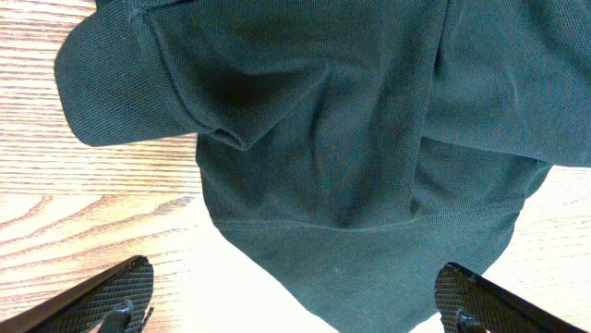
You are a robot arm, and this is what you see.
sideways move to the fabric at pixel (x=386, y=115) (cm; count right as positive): 4.4
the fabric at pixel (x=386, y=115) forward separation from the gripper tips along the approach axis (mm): 70
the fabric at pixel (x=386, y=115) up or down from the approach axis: up
